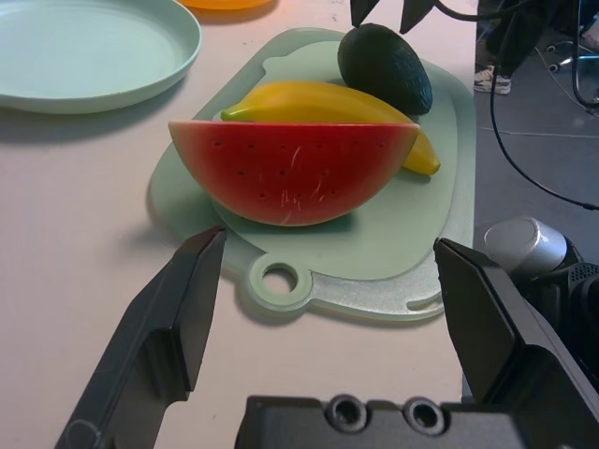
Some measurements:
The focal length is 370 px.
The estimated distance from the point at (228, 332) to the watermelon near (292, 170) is 0.091 m.
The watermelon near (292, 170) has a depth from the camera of 0.198 m.
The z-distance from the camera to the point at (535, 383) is 0.078 m.
